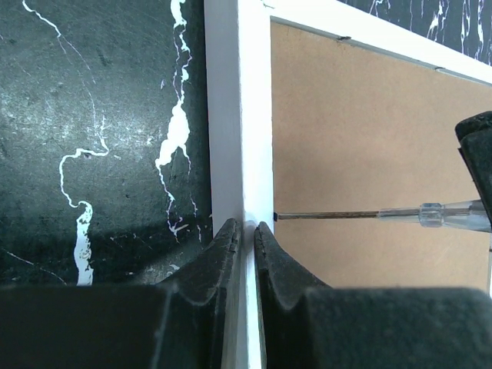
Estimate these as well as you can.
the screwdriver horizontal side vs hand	Right
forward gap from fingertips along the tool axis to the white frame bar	2.3 inches
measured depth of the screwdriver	5.4 inches
